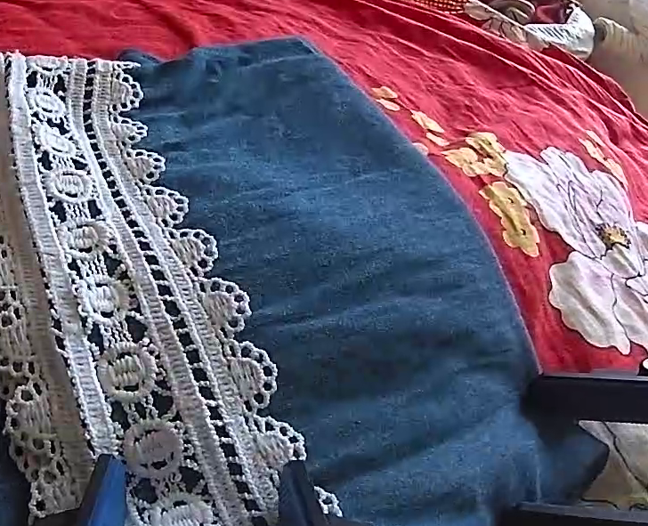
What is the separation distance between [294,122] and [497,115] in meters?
0.203

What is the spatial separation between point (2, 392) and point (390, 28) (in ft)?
1.379

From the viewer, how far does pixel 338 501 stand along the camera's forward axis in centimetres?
12.2

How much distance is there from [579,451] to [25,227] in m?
0.184

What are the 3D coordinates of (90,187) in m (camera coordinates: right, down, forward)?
(-0.064, -0.023, 0.143)

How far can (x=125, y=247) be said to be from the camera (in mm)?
136

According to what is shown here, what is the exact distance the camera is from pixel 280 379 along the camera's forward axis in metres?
0.133

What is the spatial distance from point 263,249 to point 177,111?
71mm

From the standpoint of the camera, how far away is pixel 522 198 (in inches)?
10.01

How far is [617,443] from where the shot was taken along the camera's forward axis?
174 millimetres

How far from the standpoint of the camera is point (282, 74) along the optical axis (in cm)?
22.8

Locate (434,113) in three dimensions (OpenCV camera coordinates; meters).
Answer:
(0.071, -0.093, 0.327)

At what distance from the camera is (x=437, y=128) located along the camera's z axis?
1.013 feet

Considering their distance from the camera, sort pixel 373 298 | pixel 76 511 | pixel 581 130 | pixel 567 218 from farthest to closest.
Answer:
pixel 581 130 > pixel 567 218 > pixel 373 298 > pixel 76 511

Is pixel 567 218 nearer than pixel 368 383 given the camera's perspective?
No

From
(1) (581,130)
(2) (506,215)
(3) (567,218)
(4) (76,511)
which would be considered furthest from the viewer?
(1) (581,130)

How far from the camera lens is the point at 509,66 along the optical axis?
0.428 metres

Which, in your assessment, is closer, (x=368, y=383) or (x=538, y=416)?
(x=368, y=383)

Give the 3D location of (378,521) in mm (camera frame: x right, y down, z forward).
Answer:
(16, 62, 123)

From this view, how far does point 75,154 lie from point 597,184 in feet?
0.999

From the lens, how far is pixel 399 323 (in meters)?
0.155

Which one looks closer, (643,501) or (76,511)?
(76,511)

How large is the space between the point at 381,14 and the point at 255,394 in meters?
0.404
